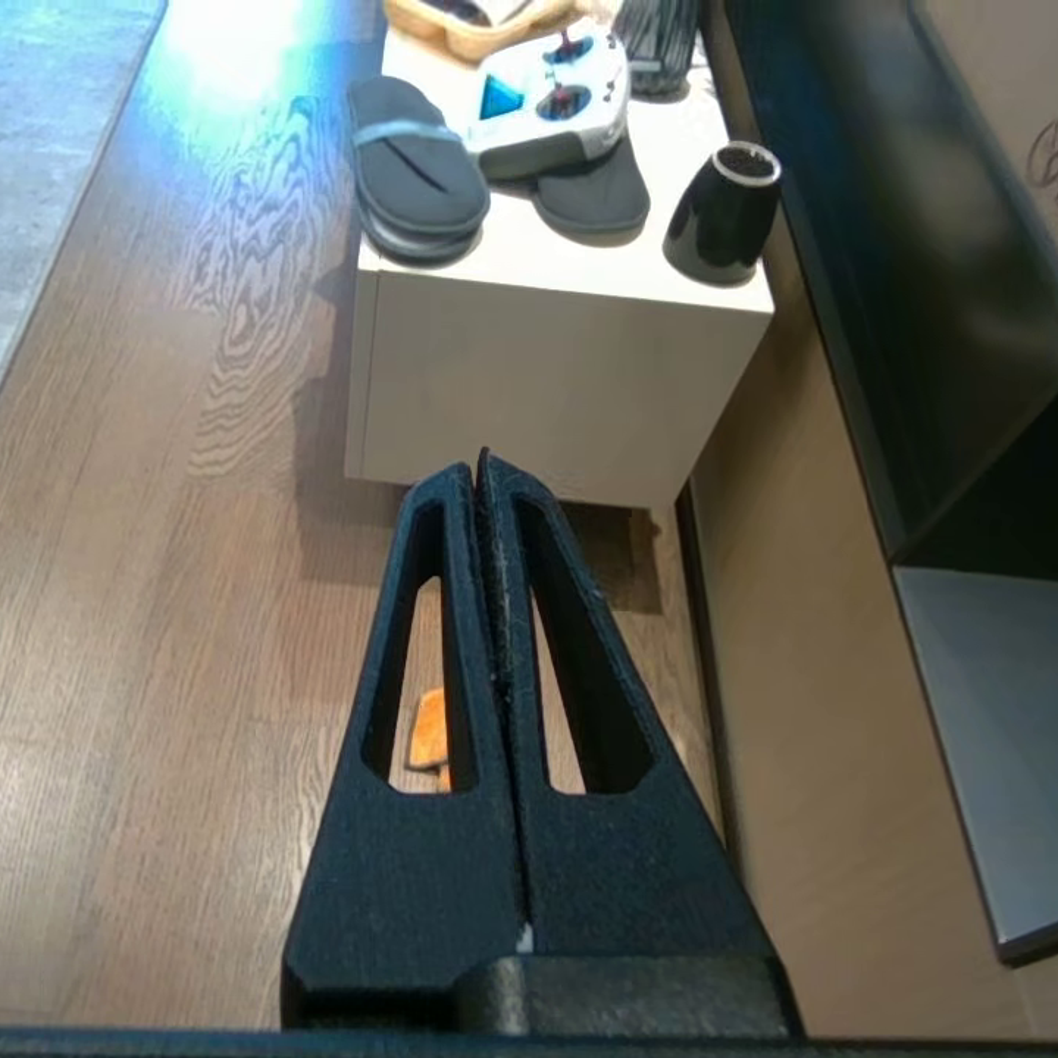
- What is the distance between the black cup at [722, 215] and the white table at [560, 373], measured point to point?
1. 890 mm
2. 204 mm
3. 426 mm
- 2
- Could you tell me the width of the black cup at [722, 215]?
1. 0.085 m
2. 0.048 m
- 1
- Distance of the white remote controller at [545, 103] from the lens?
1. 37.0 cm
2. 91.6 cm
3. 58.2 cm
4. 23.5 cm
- 2
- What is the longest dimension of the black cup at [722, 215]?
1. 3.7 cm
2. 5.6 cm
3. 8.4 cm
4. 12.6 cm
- 4
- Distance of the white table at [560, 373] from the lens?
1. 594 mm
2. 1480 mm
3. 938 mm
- 3
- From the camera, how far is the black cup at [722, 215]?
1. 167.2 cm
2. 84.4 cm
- 2
